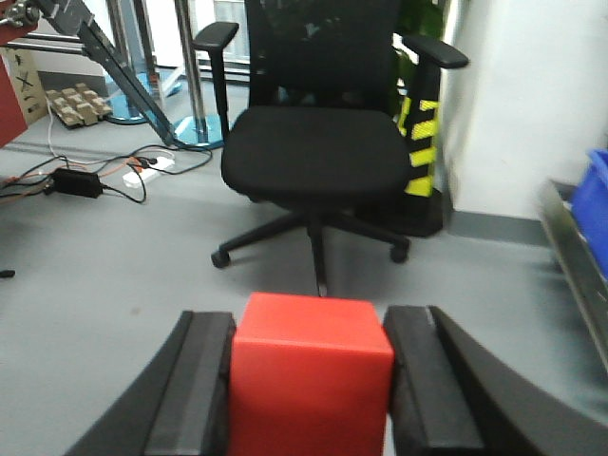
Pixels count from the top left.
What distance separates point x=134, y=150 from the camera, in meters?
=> 2.105 meters
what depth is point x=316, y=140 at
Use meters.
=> 1.288 meters
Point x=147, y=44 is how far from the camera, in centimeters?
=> 199.2 centimeters
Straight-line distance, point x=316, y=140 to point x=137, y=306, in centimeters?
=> 71.1 centimeters
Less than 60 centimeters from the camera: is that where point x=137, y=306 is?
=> No
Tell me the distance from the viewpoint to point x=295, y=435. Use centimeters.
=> 9.8 centimeters
